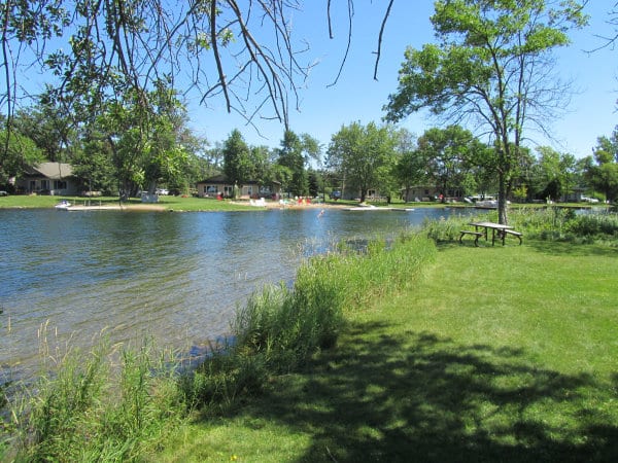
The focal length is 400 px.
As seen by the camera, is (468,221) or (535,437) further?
(468,221)

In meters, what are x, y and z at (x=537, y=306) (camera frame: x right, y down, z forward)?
(4.33, 1.42, 7.57)

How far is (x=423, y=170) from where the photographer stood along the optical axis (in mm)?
17062

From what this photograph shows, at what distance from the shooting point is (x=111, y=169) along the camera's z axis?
410cm

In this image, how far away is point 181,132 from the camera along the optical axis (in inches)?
184

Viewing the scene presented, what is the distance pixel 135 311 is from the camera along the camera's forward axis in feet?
32.2

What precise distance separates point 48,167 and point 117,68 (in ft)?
222

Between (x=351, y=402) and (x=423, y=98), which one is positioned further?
(x=423, y=98)

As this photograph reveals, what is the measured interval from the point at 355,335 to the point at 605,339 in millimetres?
3633

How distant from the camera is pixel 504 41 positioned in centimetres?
1622

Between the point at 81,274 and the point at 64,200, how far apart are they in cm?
4520

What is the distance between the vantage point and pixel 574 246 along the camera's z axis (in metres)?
14.9

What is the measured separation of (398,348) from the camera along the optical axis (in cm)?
598

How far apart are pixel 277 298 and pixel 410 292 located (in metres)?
3.30

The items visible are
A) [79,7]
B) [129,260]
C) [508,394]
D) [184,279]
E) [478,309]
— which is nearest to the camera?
[79,7]

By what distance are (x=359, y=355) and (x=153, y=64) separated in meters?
4.57

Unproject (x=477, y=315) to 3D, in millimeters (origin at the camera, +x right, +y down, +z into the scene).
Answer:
(3034, 1512, 7188)

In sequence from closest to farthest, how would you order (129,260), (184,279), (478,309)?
1. (478,309)
2. (184,279)
3. (129,260)

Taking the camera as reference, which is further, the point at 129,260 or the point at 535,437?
the point at 129,260

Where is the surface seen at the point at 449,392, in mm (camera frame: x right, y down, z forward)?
(1605, 1840, 4555)

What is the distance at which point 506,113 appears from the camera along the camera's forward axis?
16953 millimetres

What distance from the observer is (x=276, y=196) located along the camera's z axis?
249 ft

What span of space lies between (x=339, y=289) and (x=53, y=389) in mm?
4954
